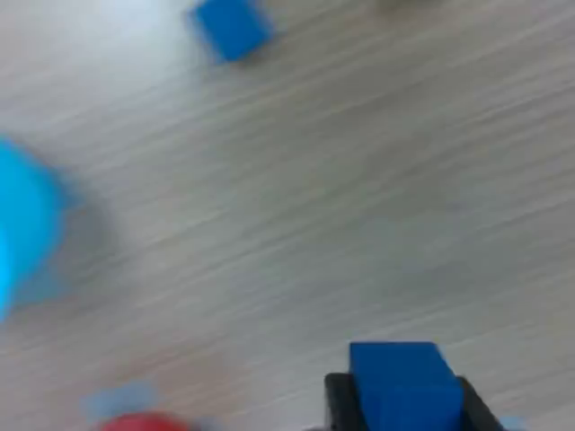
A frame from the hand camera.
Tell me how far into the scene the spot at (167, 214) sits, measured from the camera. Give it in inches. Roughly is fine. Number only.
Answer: 11
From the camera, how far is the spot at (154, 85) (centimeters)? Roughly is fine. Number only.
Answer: 27
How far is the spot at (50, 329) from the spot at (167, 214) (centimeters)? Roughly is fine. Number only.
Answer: 10
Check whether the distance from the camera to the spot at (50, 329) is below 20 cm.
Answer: No
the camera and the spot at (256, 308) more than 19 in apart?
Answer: No
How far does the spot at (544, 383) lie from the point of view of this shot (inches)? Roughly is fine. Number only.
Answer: 12
